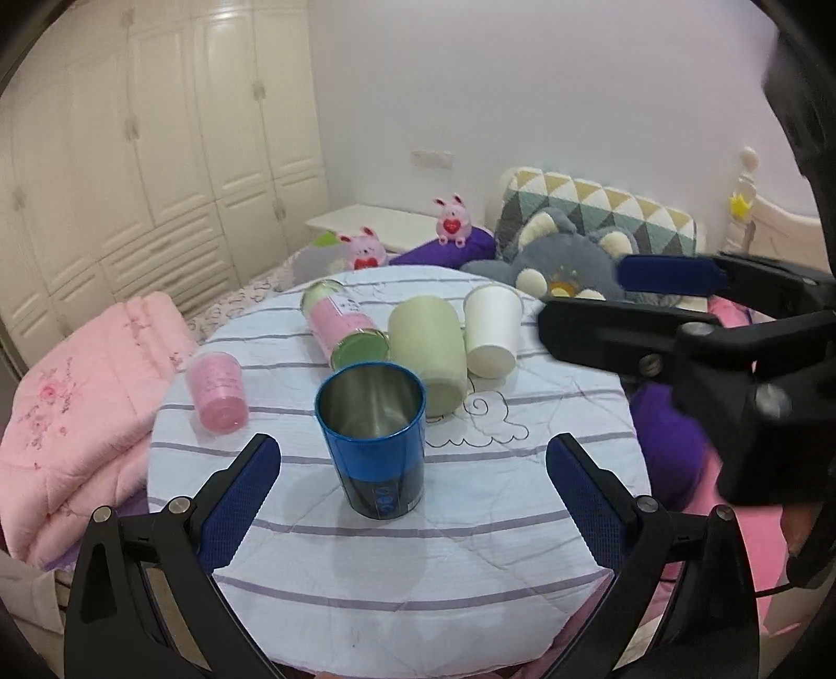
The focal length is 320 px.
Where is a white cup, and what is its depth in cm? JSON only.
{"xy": [492, 330], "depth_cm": 31.5}
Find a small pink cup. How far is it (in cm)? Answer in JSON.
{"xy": [217, 385], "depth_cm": 27.6}
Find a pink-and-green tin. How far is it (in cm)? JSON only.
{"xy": [347, 326], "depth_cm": 32.2}
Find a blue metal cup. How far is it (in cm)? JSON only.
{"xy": [375, 443], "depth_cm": 16.3}
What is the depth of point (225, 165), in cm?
143.5
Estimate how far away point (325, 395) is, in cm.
18.7
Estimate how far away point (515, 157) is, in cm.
106.5
